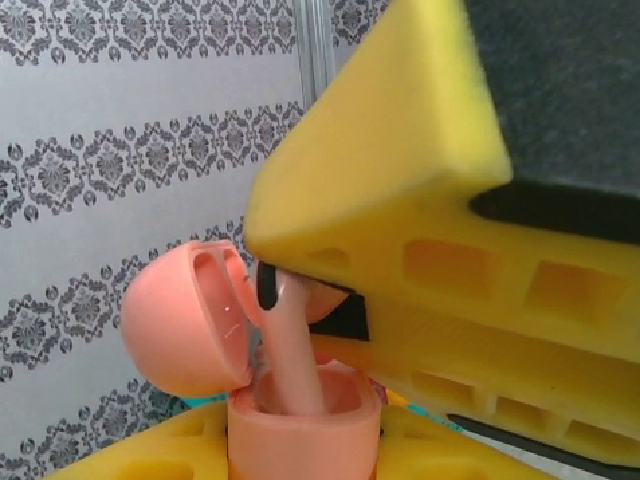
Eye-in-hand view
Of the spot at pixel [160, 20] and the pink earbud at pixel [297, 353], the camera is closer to the pink earbud at pixel [297, 353].
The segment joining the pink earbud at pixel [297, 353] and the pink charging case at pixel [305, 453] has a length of 1.2 centimeters.
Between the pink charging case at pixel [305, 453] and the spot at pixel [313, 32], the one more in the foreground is the pink charging case at pixel [305, 453].
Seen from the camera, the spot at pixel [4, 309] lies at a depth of 45.4 centimeters.
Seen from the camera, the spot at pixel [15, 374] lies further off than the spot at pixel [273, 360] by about 39.6 centimeters.
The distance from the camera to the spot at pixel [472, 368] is 7.7 centimeters.
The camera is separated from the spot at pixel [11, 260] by 45.7 centimeters.
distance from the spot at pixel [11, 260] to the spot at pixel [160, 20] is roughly 29.4 centimeters
